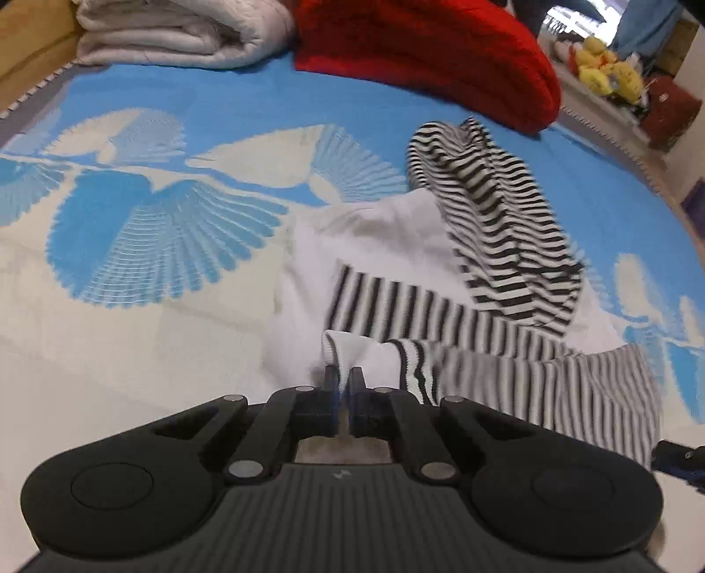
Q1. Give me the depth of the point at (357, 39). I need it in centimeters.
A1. Approx. 46.7 cm.

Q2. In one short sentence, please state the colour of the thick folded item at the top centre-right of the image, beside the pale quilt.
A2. The thick folded item is red.

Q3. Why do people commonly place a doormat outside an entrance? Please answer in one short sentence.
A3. It allows people to wipe dirt from their shoes before they enter.

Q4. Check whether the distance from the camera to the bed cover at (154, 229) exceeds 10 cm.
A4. Yes.

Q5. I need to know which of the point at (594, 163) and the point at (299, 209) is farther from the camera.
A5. The point at (594, 163).

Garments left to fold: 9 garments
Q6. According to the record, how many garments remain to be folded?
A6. 9 garments

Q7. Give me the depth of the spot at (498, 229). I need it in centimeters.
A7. Approx. 33.7 cm.

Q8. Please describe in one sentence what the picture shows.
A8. A dark gripper is positioned over a white garment with black-and-white striped parts, which lies on a patterned bed sheet with folded bedding behind it.

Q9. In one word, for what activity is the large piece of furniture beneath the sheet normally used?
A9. Sleeping

